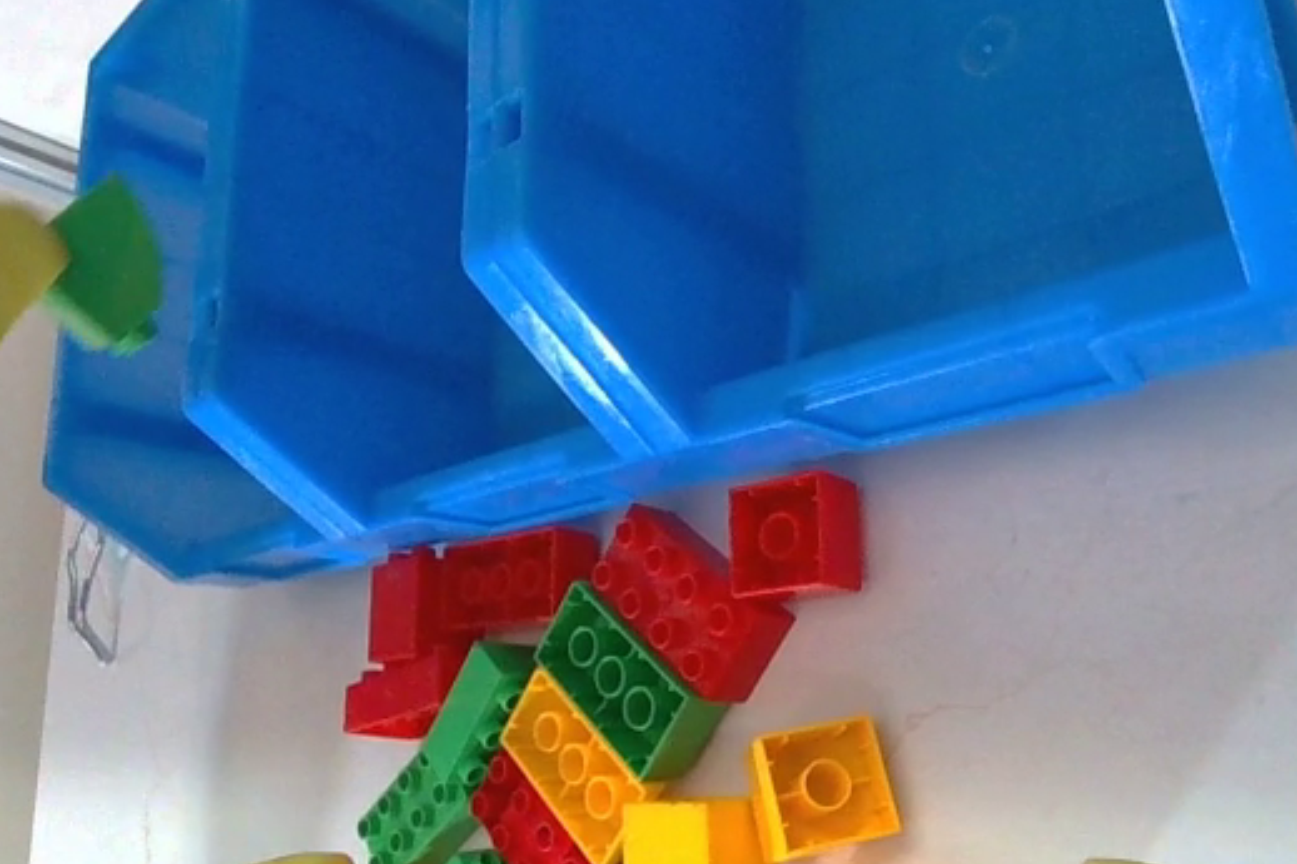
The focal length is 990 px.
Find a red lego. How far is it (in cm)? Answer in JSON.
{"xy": [794, 524], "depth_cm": 26.9}
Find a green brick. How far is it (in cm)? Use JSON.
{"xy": [612, 674], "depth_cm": 31.4}
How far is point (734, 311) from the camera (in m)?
0.267
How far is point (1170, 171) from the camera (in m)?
0.234
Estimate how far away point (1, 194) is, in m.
0.757
